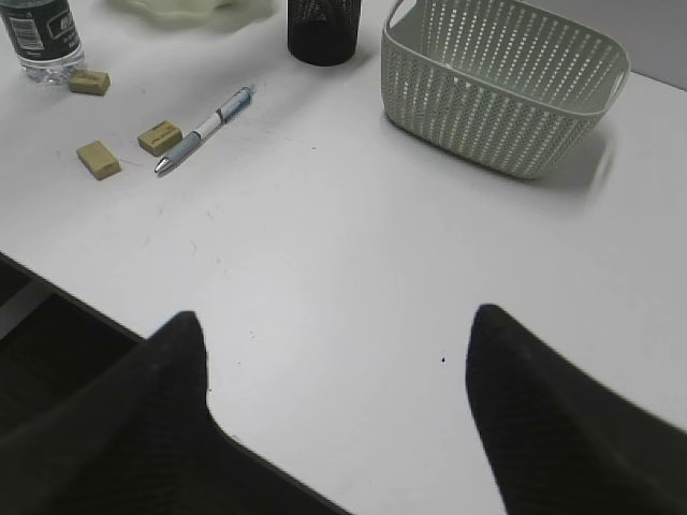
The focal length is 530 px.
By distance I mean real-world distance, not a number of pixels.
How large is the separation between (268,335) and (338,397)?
65 millimetres

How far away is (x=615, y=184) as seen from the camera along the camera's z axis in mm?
496

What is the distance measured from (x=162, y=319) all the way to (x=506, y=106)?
1.019ft

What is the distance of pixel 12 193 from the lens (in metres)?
0.423

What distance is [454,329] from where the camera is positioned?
38.2cm

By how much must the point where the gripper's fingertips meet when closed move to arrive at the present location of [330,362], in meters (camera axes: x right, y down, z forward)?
(-0.009, 0.059, 0.237)

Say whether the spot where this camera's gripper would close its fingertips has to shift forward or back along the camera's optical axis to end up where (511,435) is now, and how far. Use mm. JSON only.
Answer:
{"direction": "back", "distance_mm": 23}

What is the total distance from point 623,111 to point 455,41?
0.195m

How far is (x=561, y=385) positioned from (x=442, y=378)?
0.931 ft

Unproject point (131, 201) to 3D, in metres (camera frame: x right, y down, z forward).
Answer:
(-0.174, -0.030, 0.430)

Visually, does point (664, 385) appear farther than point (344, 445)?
Yes

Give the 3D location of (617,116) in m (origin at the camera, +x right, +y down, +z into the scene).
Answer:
(0.289, -0.129, 0.563)

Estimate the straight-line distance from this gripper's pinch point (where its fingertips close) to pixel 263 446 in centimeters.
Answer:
22.9

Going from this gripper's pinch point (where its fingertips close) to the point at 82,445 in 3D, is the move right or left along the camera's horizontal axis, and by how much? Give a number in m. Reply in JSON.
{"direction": "left", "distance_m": 0.033}

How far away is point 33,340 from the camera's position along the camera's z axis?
1066 mm

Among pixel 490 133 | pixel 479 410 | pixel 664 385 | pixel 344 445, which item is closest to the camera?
pixel 479 410

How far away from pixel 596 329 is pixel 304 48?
39.5 cm

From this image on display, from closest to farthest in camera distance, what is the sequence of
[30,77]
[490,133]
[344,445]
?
[344,445] → [490,133] → [30,77]

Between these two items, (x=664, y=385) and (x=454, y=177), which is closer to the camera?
(x=664, y=385)

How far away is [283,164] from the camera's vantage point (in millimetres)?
472

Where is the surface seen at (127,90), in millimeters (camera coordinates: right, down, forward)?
(-211, -142, 514)

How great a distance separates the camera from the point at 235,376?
13.66 inches

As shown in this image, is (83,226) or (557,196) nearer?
(83,226)

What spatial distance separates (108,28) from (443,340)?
484mm

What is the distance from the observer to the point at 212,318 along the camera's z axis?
14.62 inches

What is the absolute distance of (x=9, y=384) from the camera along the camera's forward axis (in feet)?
3.325

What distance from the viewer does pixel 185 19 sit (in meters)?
0.597
